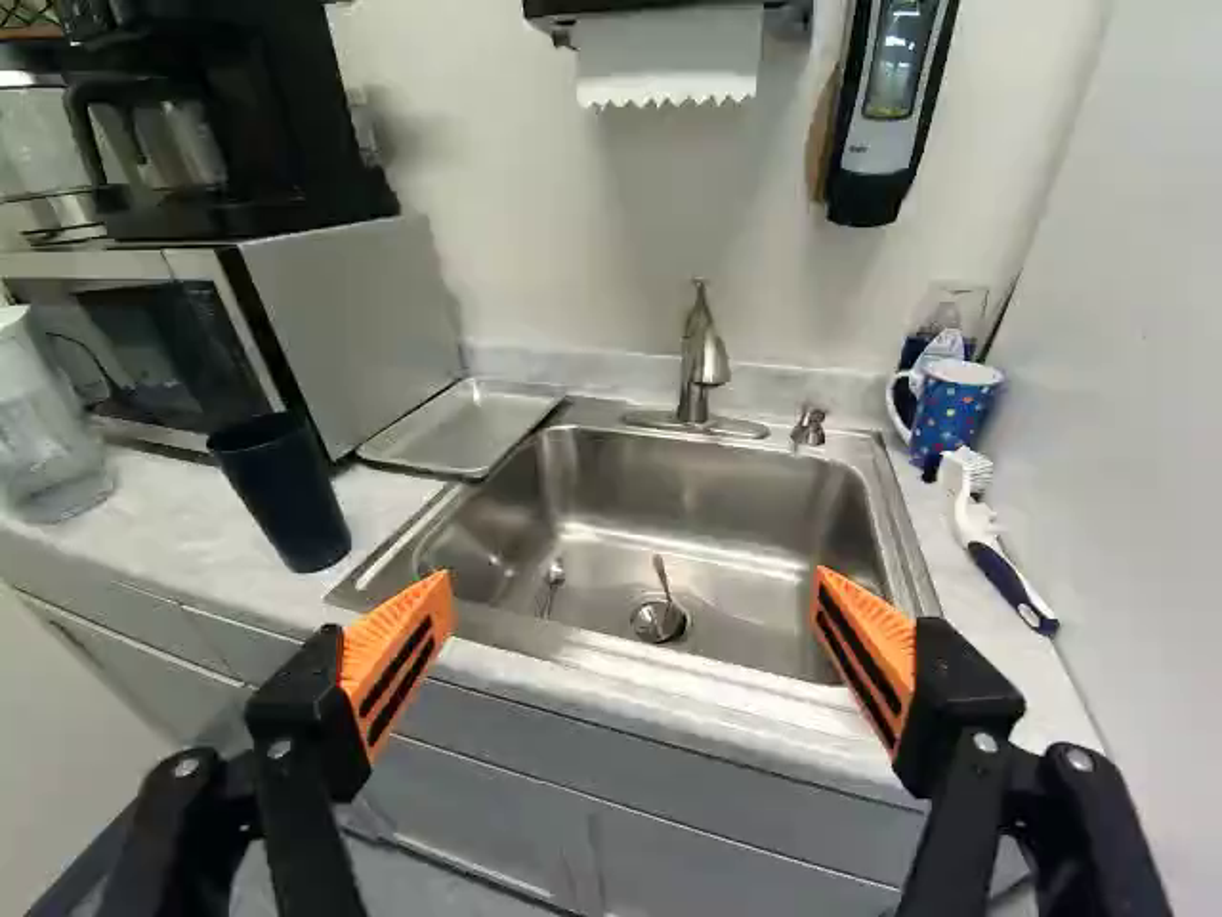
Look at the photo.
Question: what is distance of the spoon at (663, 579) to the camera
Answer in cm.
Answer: It's 78.4 cm away.

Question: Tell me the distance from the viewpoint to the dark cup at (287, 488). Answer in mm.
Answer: 461 mm or so.

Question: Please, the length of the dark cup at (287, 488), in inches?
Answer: Roughly 7.1 in.

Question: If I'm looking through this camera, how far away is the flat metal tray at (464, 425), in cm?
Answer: It's roughly 81.9 cm from the lens.

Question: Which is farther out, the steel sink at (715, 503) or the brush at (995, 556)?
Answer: Probably the steel sink.

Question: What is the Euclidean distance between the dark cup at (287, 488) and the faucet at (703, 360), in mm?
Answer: I get 476 mm.

